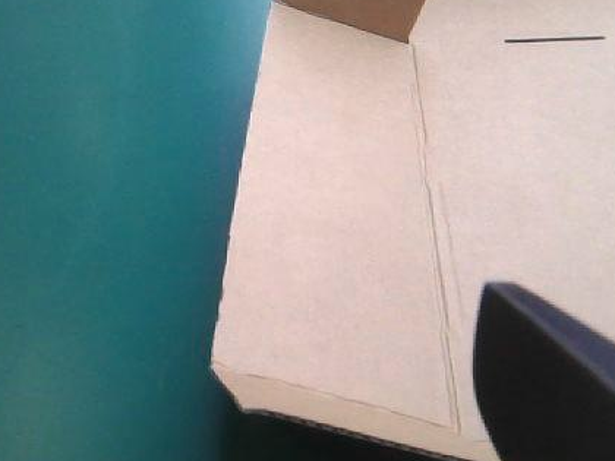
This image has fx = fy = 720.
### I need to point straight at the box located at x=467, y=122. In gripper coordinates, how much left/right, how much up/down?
15.2 cm to the right and 6.0 cm down

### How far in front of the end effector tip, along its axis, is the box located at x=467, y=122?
approx. 30.1 cm

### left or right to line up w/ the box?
right

